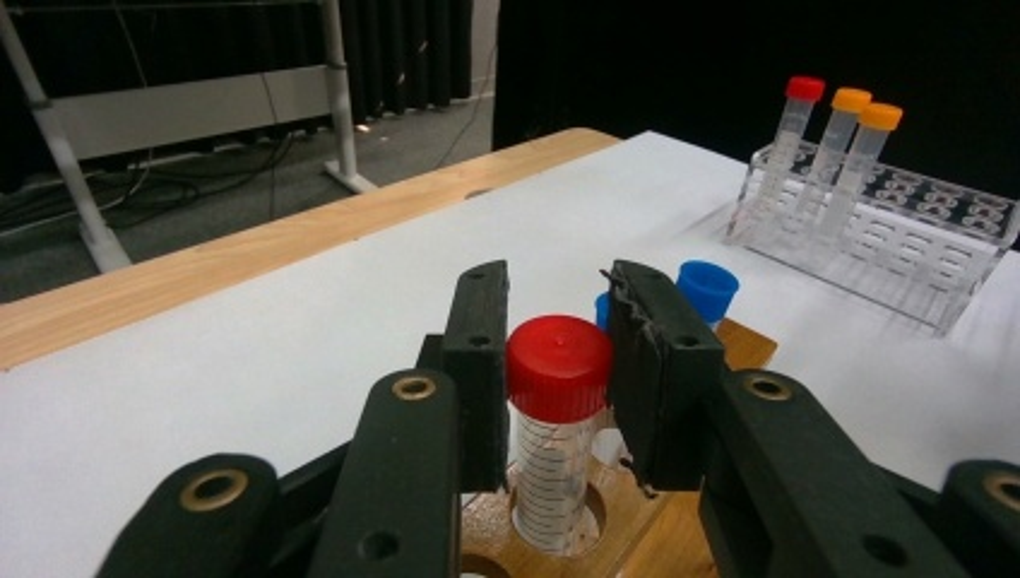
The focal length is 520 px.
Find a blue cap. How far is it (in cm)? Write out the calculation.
Position in the image: (710, 285)
Opposite edges: (684, 263), (728, 307)
Span in pixels = sqrt((728 - 684)**2 + (307 - 263)**2) = 62 px
Physical span ~ 1.7 cm
Depth = focal length * physical span / span in pixels = 520 * 1.7 / 62 = 14.3 cm
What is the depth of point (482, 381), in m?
0.08
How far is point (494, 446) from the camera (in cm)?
8.0
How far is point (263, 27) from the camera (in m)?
1.77
